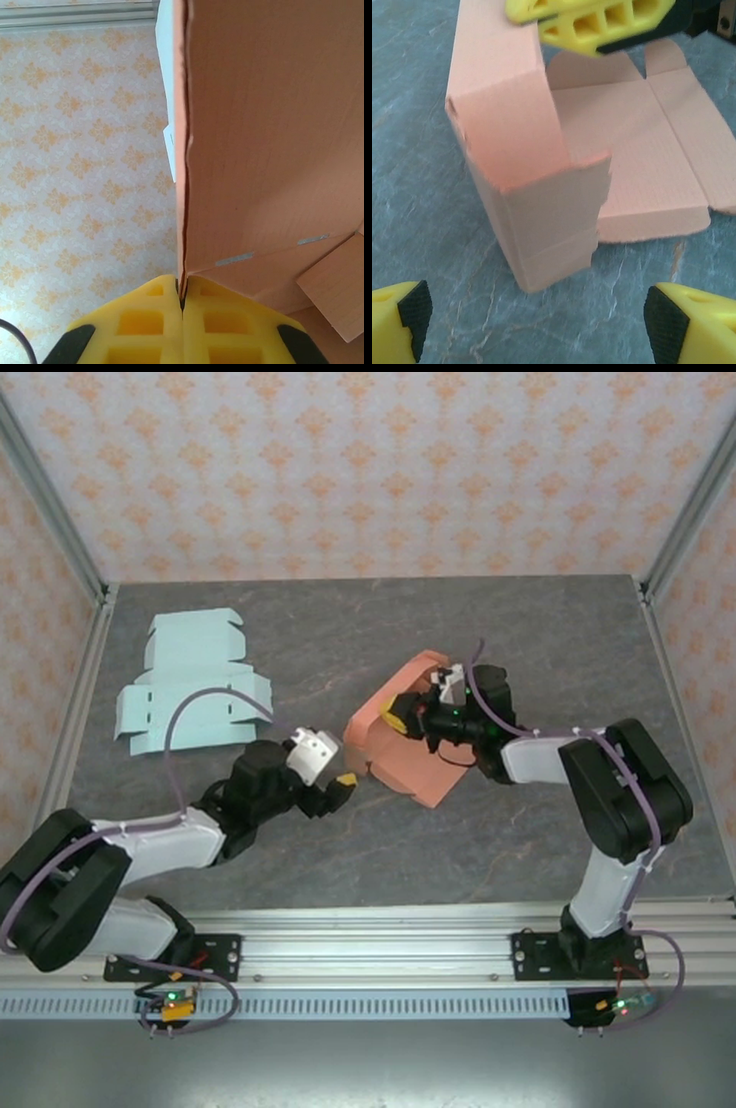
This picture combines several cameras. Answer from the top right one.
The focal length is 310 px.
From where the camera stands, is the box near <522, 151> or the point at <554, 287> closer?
the box near <522, 151>
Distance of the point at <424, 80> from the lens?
30.4 cm
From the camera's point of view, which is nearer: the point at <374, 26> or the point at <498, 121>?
the point at <498, 121>
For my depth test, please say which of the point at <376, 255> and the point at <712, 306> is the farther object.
the point at <376, 255>
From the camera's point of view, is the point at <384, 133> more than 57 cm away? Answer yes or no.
no
